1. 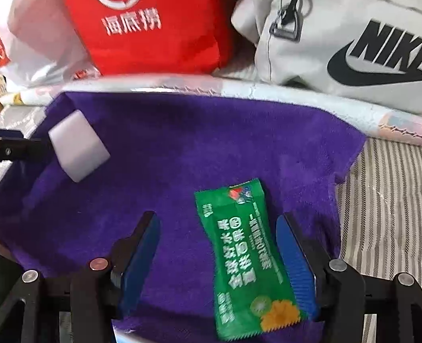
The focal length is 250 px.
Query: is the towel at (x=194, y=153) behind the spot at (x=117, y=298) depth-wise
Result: Yep.
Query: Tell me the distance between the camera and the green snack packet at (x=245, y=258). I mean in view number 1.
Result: It's about 15.4 cm away.
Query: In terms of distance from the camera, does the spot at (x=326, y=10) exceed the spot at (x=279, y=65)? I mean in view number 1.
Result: Nope.
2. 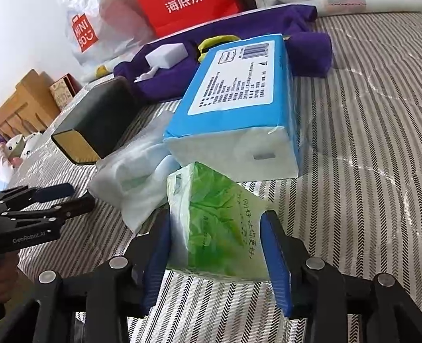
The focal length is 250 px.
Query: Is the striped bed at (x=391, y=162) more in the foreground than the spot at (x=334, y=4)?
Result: Yep.
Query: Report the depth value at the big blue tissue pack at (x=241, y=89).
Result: Estimated at 17.2 cm.
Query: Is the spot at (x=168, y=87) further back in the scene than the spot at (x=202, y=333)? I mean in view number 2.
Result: Yep.
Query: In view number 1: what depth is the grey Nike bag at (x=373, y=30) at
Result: Estimated at 15.9 cm.
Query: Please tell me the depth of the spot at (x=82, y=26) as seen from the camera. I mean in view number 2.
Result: Close to 49.7 cm.
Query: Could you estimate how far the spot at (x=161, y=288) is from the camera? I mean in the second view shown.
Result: 16.3 cm.
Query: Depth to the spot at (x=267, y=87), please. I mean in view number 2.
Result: 16.4 cm or so.
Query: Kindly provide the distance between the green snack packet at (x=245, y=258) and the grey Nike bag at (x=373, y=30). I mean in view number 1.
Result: Looks like 22.1 cm.
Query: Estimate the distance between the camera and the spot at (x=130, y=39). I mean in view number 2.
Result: 54.1 cm from the camera.
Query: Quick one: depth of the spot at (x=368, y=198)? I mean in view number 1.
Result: The camera is 18.5 cm from the spot at (x=368, y=198).
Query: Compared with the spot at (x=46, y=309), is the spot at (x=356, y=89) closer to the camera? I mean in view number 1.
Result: Nope.
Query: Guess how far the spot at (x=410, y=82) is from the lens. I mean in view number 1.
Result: 16.9 cm.
